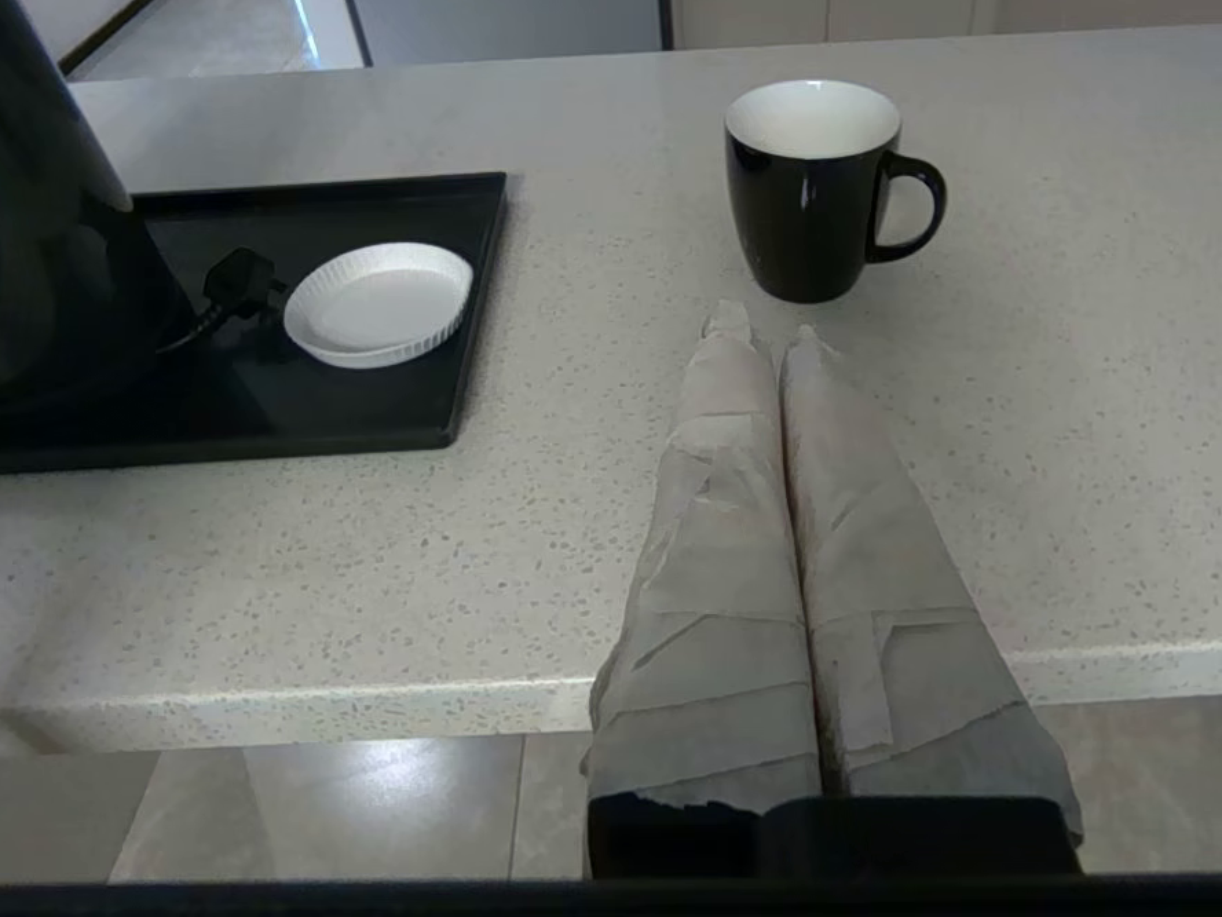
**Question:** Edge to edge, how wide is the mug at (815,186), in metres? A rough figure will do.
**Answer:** 0.09 metres.

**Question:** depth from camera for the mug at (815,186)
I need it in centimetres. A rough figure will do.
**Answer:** 43 centimetres.

